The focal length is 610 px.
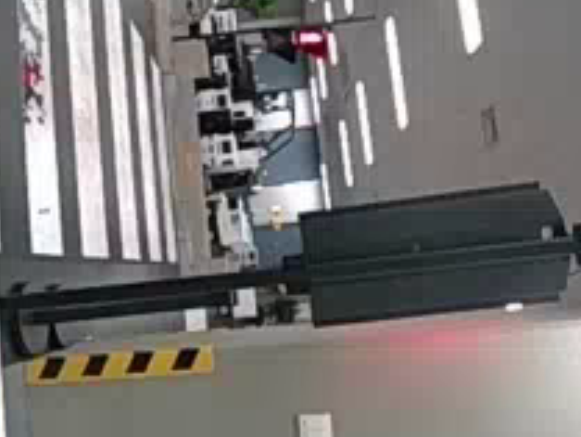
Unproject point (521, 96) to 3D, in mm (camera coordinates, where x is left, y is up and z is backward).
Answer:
(-1421, 775, -4073)

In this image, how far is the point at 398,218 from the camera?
6.030ft

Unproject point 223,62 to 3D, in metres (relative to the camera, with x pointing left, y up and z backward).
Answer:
(0.881, 2.020, -7.753)

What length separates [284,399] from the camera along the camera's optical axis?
7.973 ft

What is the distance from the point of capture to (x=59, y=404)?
7.884ft

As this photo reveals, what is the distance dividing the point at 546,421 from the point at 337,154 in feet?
18.22

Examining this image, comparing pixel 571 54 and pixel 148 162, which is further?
pixel 148 162

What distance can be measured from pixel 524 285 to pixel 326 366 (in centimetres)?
88.3

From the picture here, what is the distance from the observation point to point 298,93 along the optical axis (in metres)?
8.08

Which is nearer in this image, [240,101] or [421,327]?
[421,327]

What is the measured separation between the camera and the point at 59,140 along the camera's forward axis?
309.5 cm

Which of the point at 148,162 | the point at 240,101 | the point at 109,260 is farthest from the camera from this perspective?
the point at 240,101

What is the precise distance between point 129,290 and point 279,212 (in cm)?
642.5

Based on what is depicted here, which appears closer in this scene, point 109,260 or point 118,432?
point 118,432

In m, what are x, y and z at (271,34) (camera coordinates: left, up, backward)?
(0.258, 2.232, -7.348)

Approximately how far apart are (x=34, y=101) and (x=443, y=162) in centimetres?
393.1

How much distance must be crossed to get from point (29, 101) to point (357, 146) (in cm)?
541.7

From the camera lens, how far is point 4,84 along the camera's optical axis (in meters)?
2.46

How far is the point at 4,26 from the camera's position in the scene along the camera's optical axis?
2.52 m

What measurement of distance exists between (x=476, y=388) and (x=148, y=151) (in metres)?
4.04

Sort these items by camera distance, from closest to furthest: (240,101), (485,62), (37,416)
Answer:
(37,416) < (485,62) < (240,101)

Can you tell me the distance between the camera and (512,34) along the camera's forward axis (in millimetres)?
4088

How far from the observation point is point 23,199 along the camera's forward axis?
256.8 centimetres
